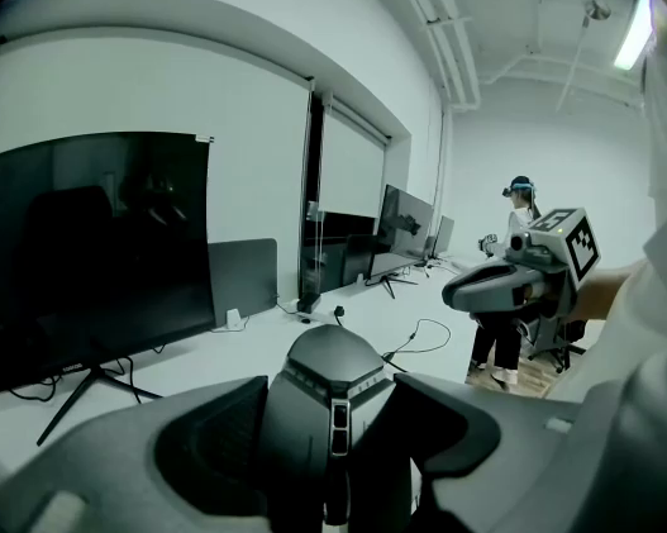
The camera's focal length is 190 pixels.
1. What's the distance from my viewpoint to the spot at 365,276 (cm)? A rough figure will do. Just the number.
103
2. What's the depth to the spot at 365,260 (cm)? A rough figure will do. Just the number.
98
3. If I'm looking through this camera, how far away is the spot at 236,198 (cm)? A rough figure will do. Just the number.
64
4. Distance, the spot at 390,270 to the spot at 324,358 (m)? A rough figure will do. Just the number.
0.85
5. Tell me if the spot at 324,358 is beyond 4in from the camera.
no
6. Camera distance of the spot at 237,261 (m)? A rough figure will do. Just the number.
0.49
